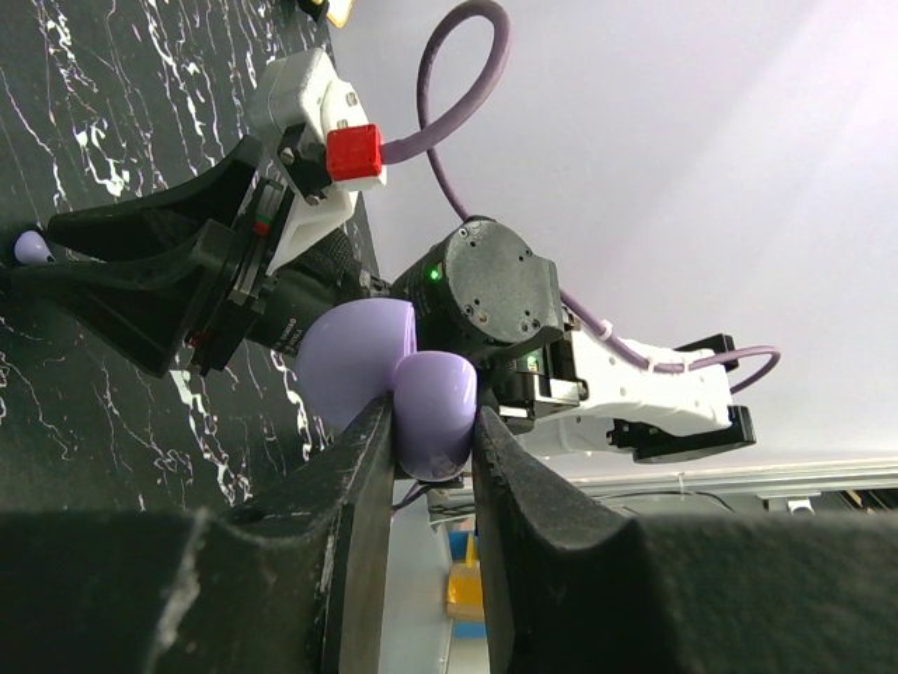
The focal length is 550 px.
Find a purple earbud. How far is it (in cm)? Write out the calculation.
Pixel: (435, 393)
Edge pixels: (435, 351), (435, 480)
Apparent span = 480 - 351 = 129 px
Physical span ≈ 3.4 cm
Distance from the camera = focal length · physical span / apparent span = 550 · 3.4 / 129 = 14.5 cm
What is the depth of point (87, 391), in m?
0.293
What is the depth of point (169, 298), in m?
0.249
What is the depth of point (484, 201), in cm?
85.4
